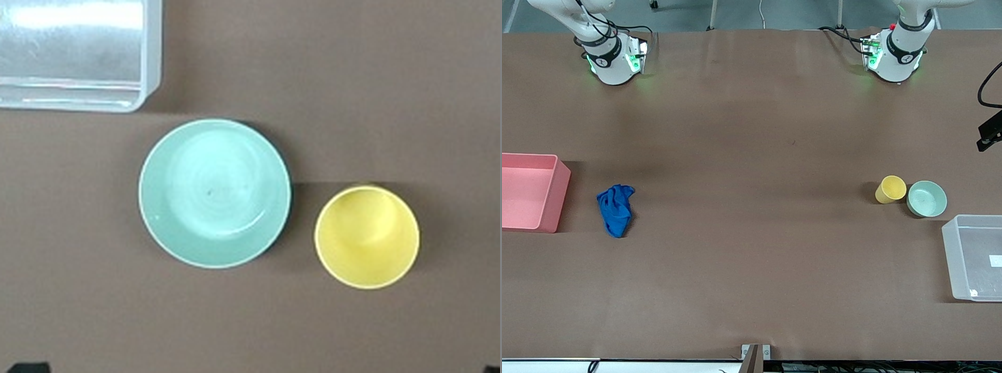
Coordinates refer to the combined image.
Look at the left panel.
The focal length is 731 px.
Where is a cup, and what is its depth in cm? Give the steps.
Position in the image: (367, 237)
Edge pixels: (314, 237), (420, 237)
Size in the image = 420 - 314 = 106 px
Actual size ≈ 8.1 cm
Distance from the camera = focal length · actual size / size in the image = 731 · 8.1 / 106 = 55.9 cm
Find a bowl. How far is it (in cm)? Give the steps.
Position in the image: (215, 193)
Edge pixels: (139, 193), (292, 193)
Size in the image = 292 - 139 = 153 px
Actual size ≈ 12.3 cm
Distance from the camera = focal length · actual size / size in the image = 731 · 12.3 / 153 = 58.8 cm
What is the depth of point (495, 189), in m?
0.615
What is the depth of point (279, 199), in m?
0.593
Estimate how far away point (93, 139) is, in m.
0.610
